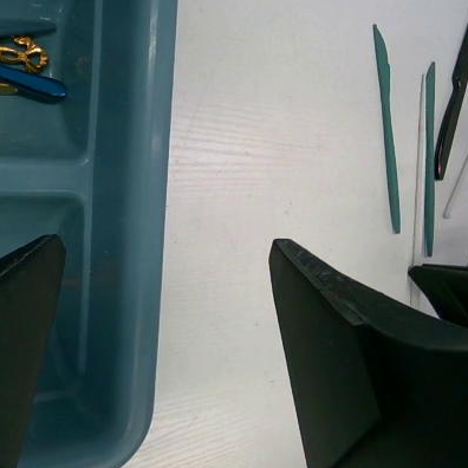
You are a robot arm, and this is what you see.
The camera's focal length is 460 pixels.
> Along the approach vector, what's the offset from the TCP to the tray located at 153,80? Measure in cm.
approx. 8.7 cm
